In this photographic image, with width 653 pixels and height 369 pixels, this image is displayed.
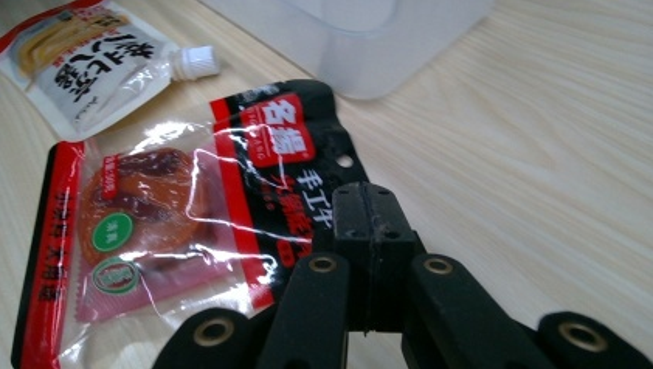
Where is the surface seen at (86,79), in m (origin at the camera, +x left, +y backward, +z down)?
(0.144, -0.201, -0.063)

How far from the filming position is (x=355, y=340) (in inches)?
5.14

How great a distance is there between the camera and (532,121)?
0.581 ft

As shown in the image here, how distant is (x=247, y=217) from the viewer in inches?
5.63

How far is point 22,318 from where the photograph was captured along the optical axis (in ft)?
0.461

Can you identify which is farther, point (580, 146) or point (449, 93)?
point (449, 93)

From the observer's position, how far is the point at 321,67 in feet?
0.609

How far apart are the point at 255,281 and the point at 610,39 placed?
0.810 ft

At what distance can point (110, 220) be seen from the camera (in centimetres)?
14.5

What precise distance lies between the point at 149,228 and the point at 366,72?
12.2 centimetres

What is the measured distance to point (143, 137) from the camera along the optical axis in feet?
0.625

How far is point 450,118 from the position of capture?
0.600 feet

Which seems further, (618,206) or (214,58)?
(214,58)

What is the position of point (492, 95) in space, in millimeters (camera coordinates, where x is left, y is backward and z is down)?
(-93, -189, -50)

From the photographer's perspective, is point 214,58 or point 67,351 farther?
point 214,58

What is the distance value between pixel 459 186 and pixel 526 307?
58mm

